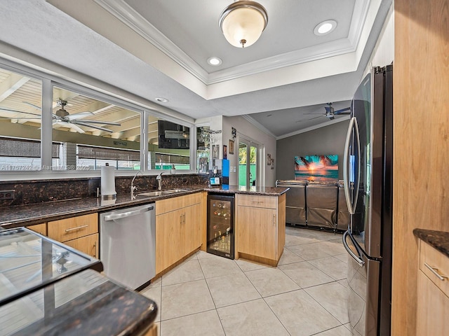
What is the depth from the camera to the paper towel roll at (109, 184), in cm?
210.7
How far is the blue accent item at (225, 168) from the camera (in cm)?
366.2
